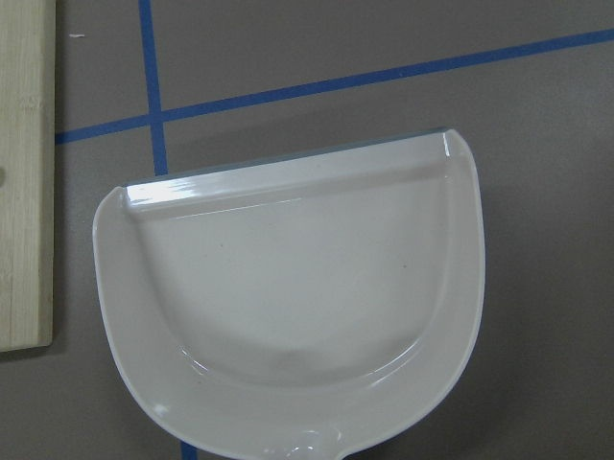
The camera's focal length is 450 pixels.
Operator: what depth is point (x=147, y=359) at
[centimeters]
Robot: 26.7 cm.
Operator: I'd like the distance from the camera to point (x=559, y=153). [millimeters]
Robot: 330 mm.
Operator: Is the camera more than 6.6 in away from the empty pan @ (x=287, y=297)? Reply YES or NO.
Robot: YES.
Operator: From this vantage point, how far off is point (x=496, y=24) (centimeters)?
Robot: 35.9 cm.
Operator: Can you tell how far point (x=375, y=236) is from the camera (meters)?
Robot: 0.289 m.
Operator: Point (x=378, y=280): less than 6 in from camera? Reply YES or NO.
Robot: NO.
